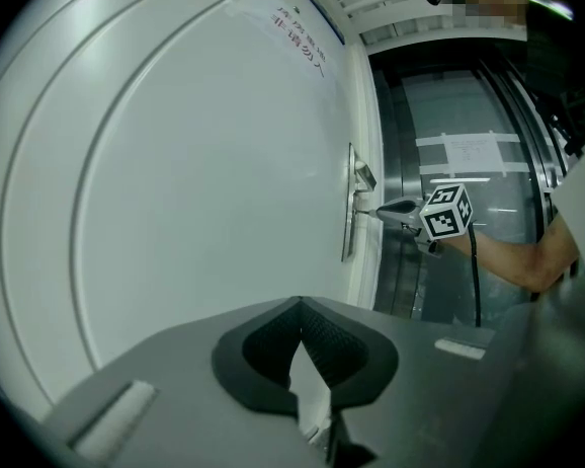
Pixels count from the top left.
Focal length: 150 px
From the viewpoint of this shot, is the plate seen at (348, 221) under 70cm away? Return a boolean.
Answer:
True
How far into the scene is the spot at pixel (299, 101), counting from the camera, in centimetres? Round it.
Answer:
Roughly 21cm.
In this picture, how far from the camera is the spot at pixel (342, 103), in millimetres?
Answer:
Roughly 340mm.
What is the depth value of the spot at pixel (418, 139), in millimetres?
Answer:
Roughly 627mm.
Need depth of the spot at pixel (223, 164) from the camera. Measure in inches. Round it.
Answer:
Roughly 6in.
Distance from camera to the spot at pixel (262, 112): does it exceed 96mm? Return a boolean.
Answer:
True
